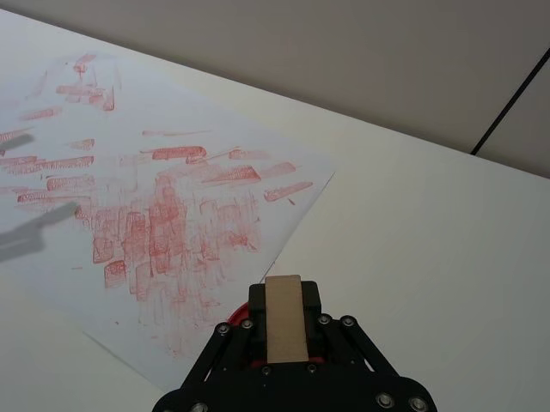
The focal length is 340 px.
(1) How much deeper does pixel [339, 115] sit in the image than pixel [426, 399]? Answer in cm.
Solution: 23.8 centimeters.
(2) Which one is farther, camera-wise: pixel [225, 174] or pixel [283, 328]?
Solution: That would be pixel [225, 174].
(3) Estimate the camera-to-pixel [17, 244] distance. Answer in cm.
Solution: Close to 21.4 centimeters.
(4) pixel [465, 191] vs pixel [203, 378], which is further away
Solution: It would be pixel [465, 191].
